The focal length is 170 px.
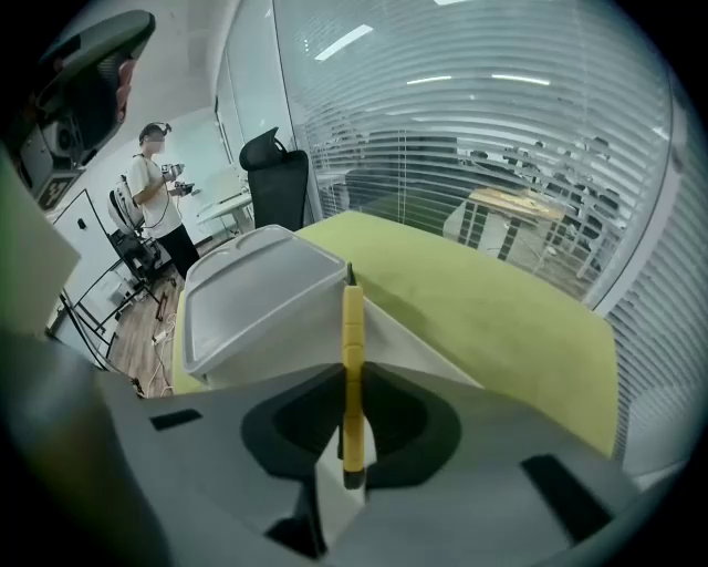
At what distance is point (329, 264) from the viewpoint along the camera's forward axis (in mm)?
187

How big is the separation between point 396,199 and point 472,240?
0.752ft

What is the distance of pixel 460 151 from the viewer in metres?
0.246

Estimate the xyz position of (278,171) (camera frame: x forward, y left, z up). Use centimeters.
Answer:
(62.5, 33.7, 48.7)

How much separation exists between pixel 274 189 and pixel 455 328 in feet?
2.799

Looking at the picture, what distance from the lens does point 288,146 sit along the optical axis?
63.2cm

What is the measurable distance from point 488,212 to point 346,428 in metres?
0.406

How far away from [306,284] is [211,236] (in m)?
3.789

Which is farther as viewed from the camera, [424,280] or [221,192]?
[221,192]

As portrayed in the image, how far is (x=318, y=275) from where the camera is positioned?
175 mm

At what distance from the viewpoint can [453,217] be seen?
0.339 metres

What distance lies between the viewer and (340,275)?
0.560 ft

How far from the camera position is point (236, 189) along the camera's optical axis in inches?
43.37

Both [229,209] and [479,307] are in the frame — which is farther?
[229,209]

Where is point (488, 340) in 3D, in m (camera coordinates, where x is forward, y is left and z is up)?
(0.172, -0.170, -0.075)

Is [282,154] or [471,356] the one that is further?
[282,154]

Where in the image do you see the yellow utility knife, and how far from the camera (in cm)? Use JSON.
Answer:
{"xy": [352, 322], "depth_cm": 10.6}

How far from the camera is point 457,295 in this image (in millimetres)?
231
